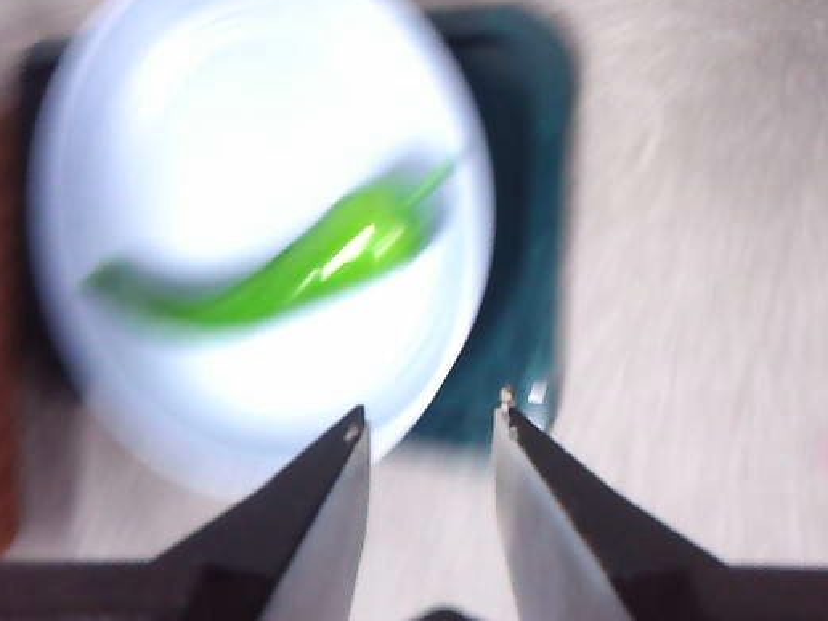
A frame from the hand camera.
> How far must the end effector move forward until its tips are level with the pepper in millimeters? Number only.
115
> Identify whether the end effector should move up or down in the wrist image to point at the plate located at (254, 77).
up
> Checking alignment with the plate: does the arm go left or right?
left
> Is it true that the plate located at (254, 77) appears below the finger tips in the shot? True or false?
False
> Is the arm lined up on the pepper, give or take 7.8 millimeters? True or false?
False
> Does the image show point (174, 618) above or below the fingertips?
Below
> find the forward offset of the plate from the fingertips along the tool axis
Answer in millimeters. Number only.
181
